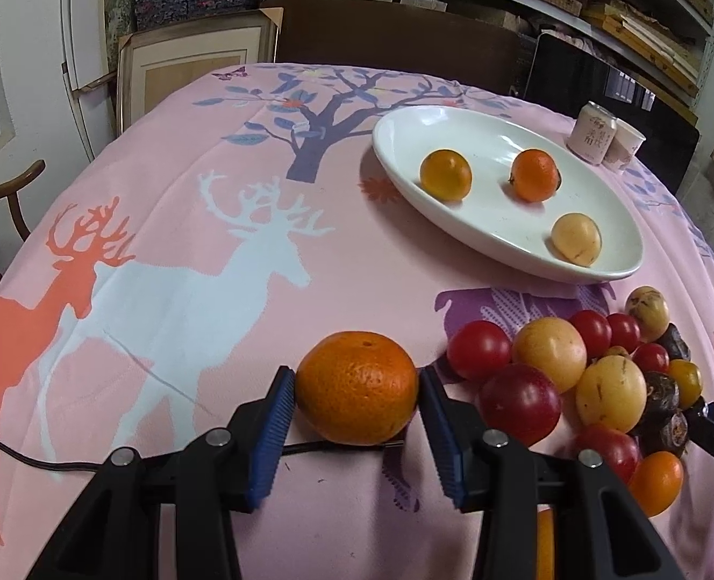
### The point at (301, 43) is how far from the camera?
86.2 cm.

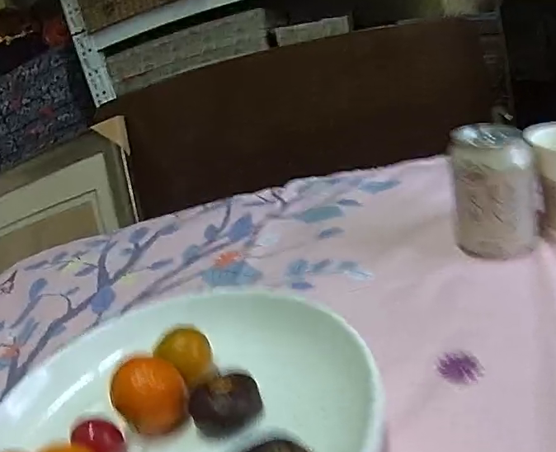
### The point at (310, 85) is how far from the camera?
108.8 cm.

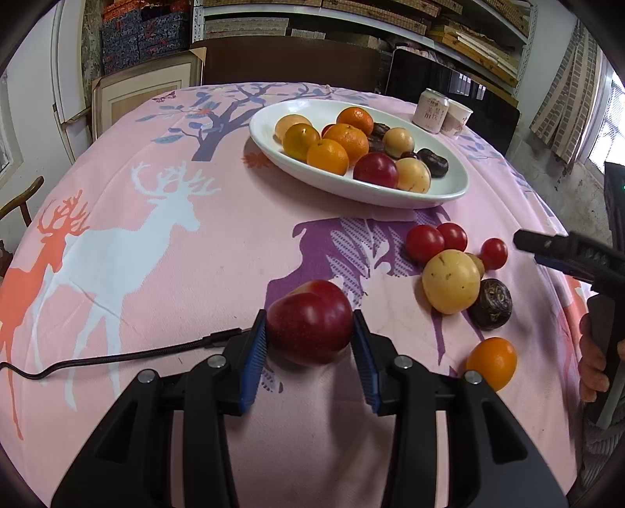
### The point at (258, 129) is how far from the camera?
21.7 cm.

